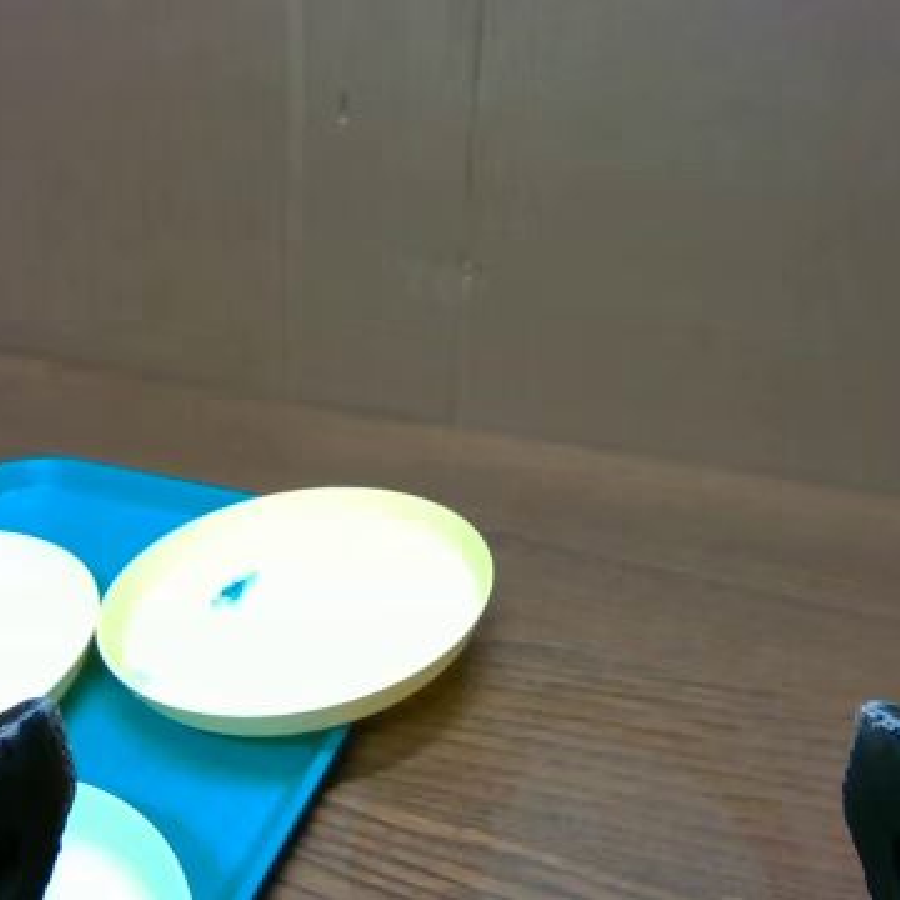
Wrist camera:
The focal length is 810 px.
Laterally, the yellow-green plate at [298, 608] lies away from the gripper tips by 81 mm left.
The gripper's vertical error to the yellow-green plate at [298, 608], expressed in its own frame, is 173 mm down.
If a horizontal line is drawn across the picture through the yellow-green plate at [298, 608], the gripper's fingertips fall below it.
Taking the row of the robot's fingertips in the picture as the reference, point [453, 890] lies below it.
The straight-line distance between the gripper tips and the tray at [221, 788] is 254 mm.
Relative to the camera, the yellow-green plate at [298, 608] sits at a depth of 410 mm.
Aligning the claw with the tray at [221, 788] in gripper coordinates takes 91 mm left and 178 mm down.
